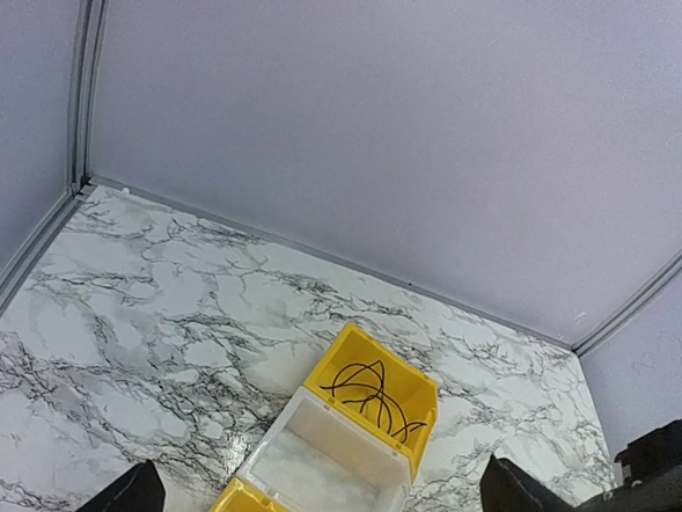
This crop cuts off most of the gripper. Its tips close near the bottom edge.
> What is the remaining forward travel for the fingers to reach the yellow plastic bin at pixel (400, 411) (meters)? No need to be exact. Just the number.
0.31
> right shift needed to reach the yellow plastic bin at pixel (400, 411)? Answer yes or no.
yes
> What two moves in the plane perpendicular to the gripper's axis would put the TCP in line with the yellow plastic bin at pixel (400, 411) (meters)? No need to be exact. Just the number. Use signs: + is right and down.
0.10, 0.27
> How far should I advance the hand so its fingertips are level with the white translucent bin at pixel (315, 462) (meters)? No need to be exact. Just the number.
0.23
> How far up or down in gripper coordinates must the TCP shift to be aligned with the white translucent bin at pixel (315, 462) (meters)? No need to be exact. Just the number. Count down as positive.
0.27
